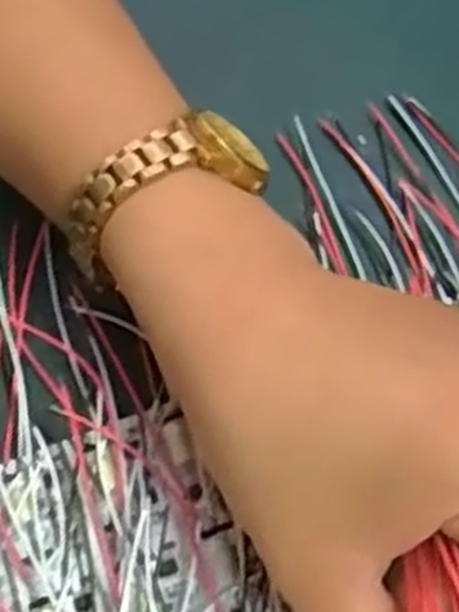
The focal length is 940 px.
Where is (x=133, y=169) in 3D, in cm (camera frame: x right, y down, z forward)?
(-2.5, -3.5, 24.4)

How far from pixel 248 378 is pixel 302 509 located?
0.100 feet

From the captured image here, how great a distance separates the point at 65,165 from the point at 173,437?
82 millimetres

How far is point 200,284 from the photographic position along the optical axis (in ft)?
0.741

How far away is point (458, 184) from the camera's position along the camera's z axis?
313mm

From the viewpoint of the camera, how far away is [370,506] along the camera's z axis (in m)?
0.206

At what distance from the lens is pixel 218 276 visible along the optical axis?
0.228 m

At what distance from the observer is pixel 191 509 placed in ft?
0.883

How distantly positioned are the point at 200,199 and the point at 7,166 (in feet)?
0.245

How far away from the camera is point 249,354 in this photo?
8.46 inches

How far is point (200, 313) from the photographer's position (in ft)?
0.731

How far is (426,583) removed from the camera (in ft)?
0.724

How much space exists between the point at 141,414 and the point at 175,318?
0.061 metres

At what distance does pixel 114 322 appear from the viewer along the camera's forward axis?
292mm

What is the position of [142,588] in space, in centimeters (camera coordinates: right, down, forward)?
(-2.1, 7.0, 25.5)

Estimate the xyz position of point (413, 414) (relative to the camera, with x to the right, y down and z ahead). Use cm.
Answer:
(3.8, 2.2, 19.7)
